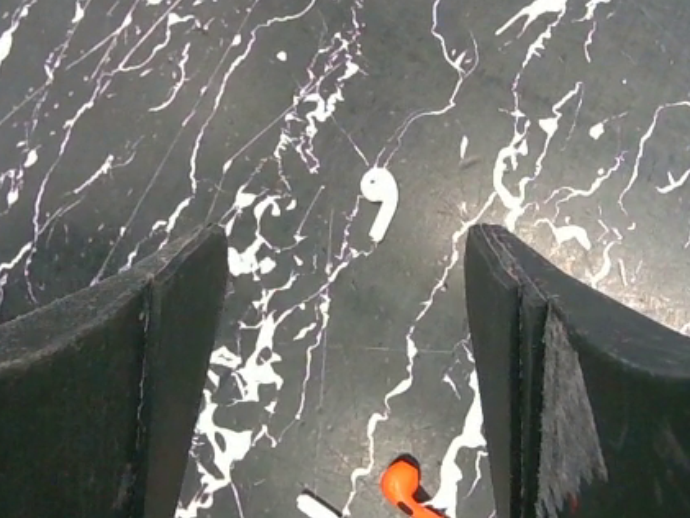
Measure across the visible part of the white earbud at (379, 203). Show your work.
Physical span ≈ 3.4 cm
Endpoints: (379, 168), (379, 241)
Span in the image = 241 − 168 = 73 px
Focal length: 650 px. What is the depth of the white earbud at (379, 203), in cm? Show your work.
Depth = focal length × physical span / span in the image = 650 × 3.4 / 73 = 30.3 cm
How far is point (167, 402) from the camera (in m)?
0.10
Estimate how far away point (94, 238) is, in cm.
32.5
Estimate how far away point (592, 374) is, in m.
0.07
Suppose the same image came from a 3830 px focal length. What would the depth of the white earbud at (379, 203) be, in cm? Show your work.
Depth = focal length × physical span / span in the image = 3830 × 3.4 / 73 = 178.4 cm
